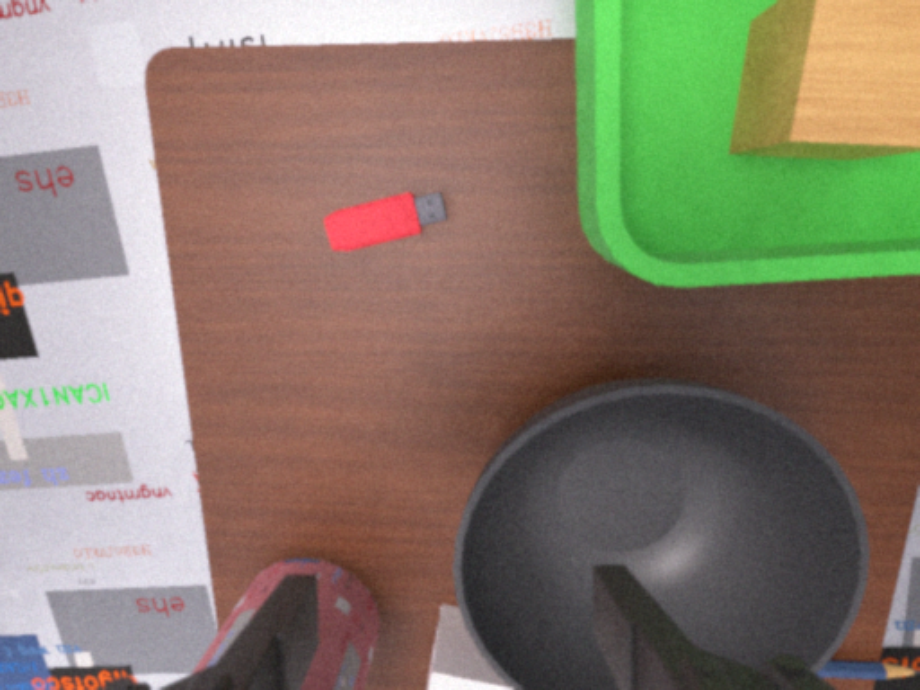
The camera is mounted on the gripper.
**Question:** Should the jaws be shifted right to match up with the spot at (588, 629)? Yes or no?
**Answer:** yes

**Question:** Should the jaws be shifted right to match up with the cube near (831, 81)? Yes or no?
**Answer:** yes

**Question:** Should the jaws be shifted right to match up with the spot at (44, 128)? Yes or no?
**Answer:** no

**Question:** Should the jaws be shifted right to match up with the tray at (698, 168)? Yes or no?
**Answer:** yes

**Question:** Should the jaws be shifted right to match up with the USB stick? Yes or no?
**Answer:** no

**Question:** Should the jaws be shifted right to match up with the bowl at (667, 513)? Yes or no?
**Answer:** yes

